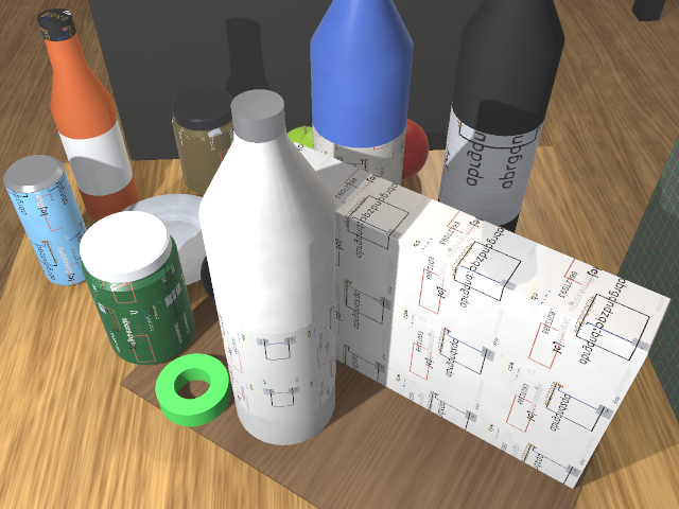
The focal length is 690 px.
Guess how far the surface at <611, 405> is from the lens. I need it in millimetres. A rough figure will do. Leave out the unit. 472
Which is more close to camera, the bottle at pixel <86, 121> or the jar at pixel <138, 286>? jar
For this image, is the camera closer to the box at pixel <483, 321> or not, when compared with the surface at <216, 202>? No
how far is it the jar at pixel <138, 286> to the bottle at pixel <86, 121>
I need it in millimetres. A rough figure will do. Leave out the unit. 215
